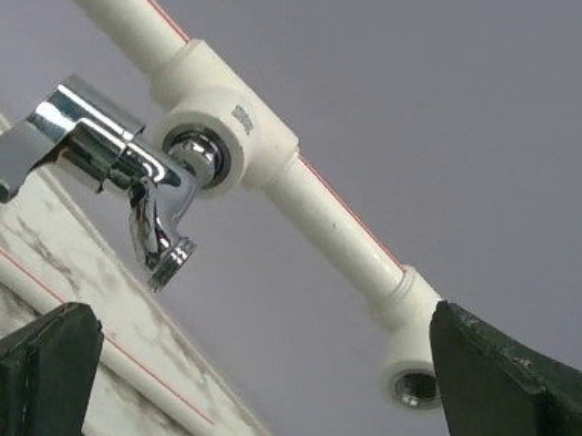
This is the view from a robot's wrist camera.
Measured from the camera, the farther of the surface at column 169, row 403 and the surface at column 524, row 383 is the surface at column 169, row 403.
Measured from the camera, the farther of the surface at column 207, row 254 and the surface at column 130, row 35 is the surface at column 207, row 254.
Measured from the camera, the farther of the surface at column 232, row 132 and the surface at column 573, row 248 is the surface at column 573, row 248.
A straight line from the surface at column 232, row 132 to the surface at column 169, row 403 would be 49.9 centimetres long.
Relative to the camera, the surface at column 184, row 415 sits at a depth of 65.1 centimetres.
